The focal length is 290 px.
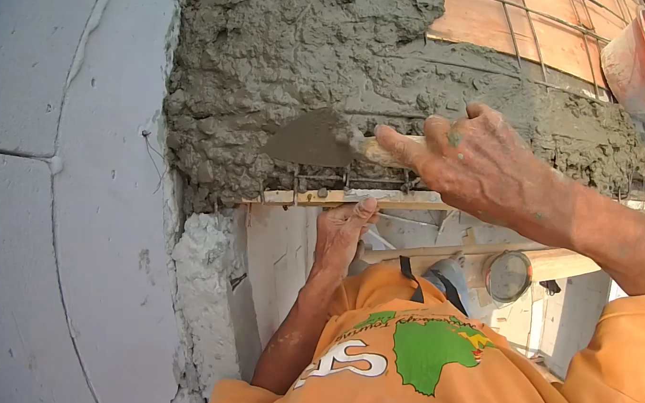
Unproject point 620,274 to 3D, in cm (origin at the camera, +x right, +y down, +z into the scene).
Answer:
(23.1, 5.8, 13.2)

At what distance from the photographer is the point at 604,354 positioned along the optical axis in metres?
0.13

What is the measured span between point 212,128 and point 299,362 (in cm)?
33.7

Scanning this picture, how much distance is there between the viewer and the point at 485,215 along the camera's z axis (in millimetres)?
191

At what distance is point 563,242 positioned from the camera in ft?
0.50

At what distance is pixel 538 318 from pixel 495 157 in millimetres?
4625

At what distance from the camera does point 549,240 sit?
0.525ft

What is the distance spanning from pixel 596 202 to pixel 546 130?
27.6 centimetres

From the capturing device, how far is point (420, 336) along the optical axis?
25.1 centimetres

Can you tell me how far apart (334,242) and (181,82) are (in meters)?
0.33

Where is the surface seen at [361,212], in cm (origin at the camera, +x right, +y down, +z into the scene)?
(5.1, 1.5, 37.9)

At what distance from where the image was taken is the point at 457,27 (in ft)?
1.21

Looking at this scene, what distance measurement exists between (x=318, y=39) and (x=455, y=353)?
41.2 centimetres

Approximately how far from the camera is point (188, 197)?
405 mm

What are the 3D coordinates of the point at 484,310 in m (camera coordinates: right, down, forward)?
(2.111, 1.474, 3.241)

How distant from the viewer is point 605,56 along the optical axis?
12.53 inches

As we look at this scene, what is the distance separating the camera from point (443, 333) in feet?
0.81
